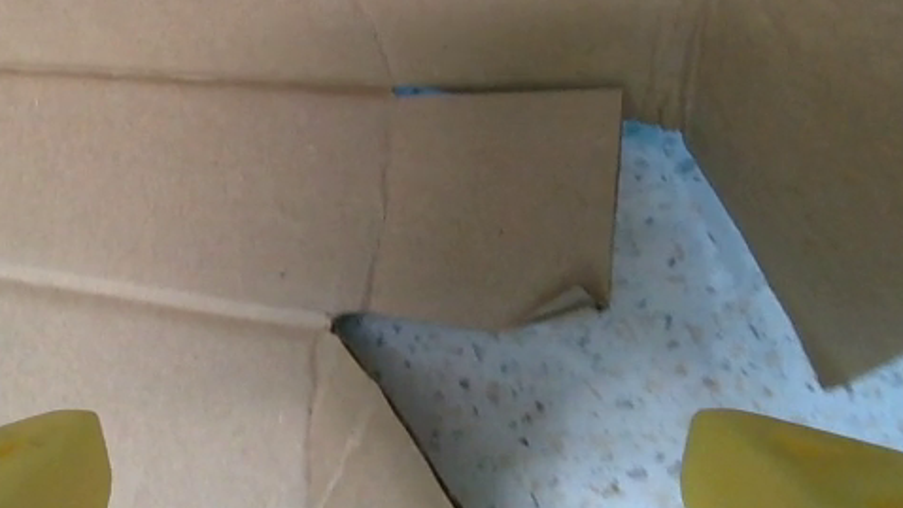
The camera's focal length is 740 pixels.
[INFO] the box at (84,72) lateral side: left
